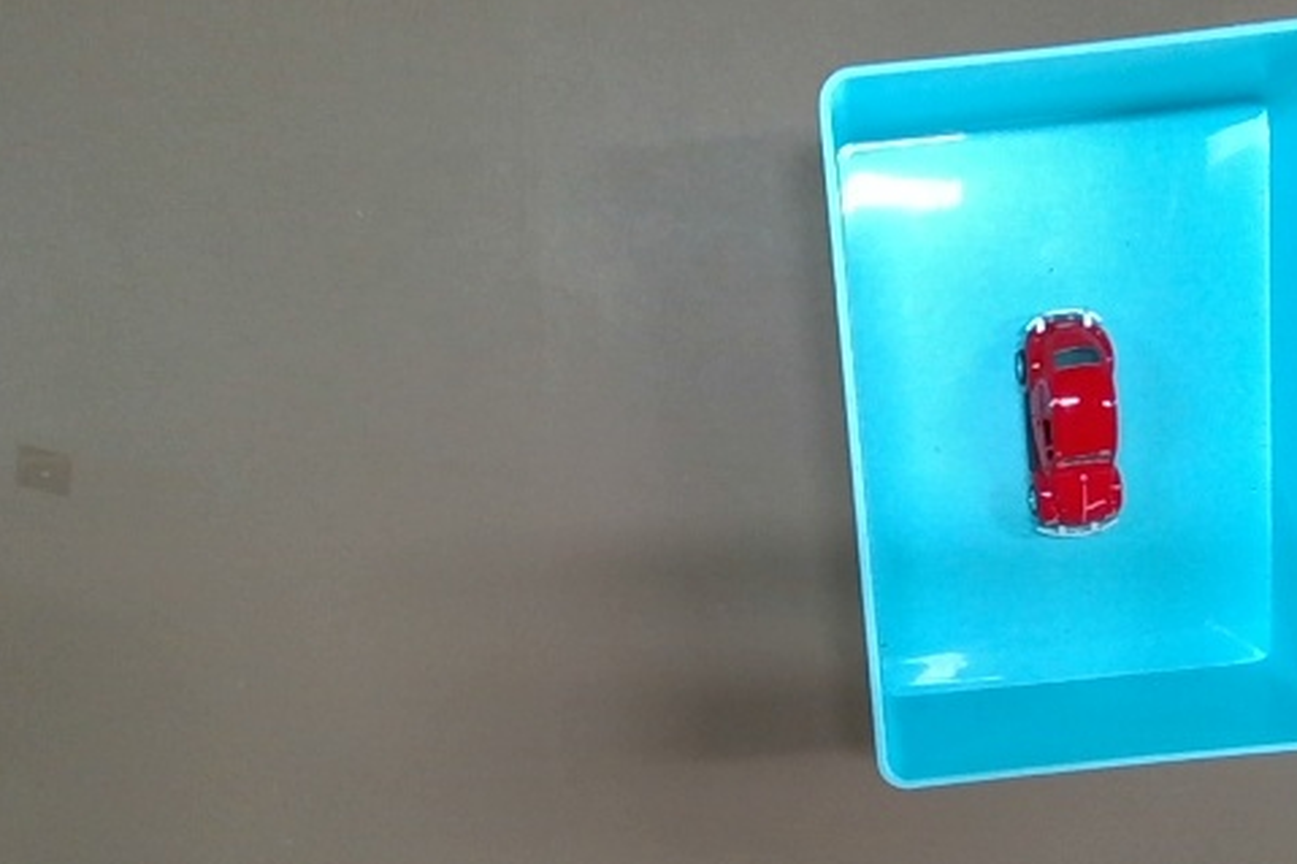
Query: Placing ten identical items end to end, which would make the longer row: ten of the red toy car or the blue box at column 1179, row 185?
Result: The blue box.
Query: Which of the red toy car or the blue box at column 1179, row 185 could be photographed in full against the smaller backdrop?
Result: The red toy car.
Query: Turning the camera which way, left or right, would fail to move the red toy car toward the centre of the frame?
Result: Left.
